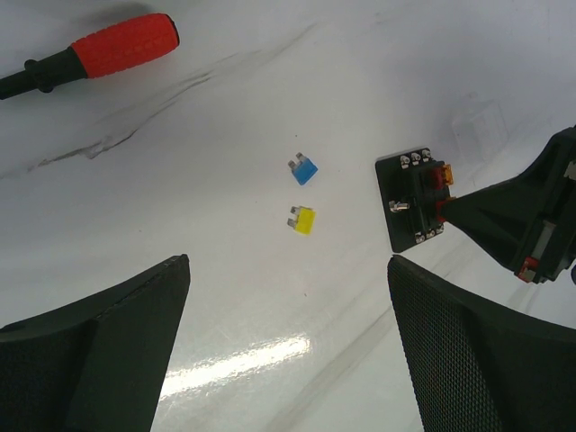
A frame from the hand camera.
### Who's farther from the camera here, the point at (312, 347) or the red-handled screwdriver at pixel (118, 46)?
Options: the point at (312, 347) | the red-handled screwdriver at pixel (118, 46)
the point at (312, 347)

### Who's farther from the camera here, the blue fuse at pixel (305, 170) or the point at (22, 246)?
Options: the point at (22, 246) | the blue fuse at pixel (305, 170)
the blue fuse at pixel (305, 170)

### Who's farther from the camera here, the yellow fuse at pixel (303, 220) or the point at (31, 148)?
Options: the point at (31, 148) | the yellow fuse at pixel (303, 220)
the yellow fuse at pixel (303, 220)

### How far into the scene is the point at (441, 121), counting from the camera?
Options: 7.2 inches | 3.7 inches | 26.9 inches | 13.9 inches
13.9 inches

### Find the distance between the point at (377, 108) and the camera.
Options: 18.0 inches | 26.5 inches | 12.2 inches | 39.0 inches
12.2 inches

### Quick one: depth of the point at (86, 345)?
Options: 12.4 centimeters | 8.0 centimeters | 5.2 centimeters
8.0 centimeters

